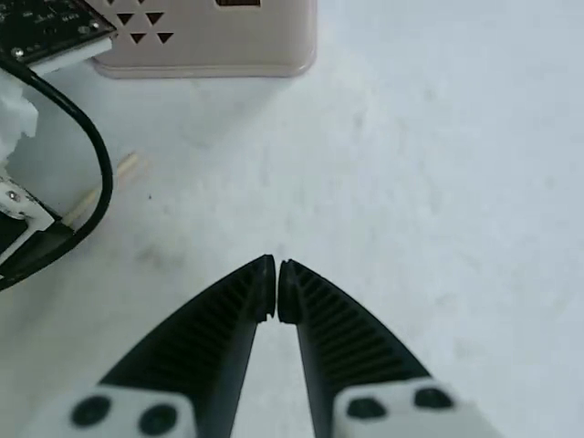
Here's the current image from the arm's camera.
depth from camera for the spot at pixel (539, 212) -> Close to 9.0 inches.
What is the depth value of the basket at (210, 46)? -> Somewhere near 9.2 inches.
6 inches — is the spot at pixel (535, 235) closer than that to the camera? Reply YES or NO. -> NO.
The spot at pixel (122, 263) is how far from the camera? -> About 9.1 inches from the camera.
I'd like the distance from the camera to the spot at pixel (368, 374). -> Maybe 3.4 inches.
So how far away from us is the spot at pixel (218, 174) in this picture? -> 9.6 inches from the camera.
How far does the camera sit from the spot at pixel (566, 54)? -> I'd say 9.9 inches.
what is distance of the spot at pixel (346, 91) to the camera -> 10.0 inches or so.
